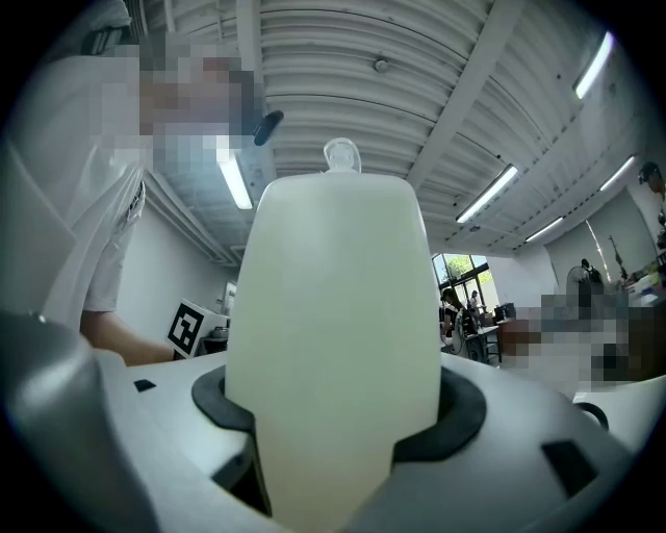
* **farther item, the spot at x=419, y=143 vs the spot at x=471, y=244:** the spot at x=471, y=244
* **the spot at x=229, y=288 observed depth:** 3.42 metres
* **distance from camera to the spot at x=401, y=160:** 1.54 metres
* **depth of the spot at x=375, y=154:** 1.49 metres
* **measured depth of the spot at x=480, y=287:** 5.45 metres
